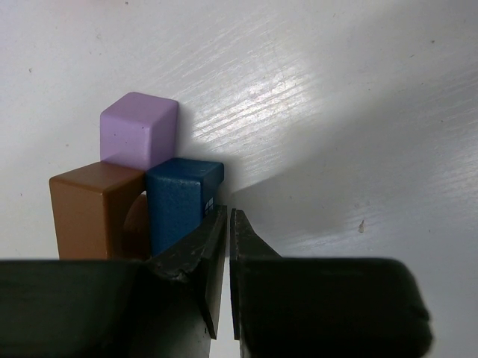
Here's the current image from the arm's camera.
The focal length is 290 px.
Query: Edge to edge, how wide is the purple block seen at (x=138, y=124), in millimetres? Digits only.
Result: 37
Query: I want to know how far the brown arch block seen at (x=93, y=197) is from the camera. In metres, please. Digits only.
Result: 0.120
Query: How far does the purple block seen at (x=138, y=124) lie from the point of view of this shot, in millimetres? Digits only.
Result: 138
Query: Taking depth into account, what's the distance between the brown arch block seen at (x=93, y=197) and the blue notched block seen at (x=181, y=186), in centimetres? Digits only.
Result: 3.7
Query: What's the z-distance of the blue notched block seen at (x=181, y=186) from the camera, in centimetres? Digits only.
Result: 13.6
